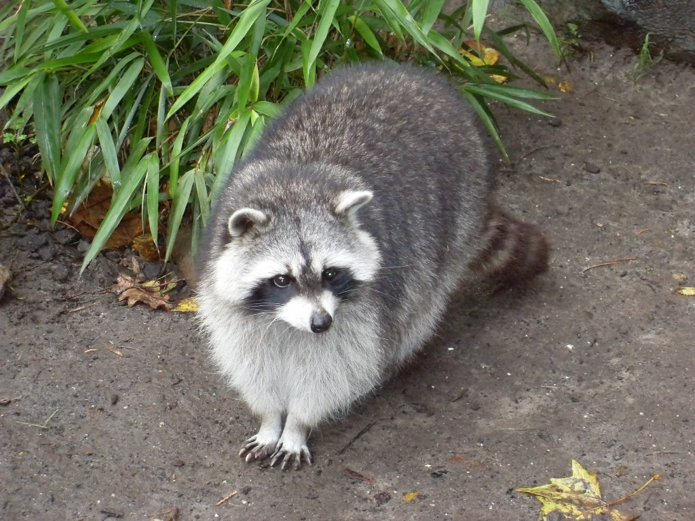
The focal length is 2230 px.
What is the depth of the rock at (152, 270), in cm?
257.1
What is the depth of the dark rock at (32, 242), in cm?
261.2
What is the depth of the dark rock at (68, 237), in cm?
261.9
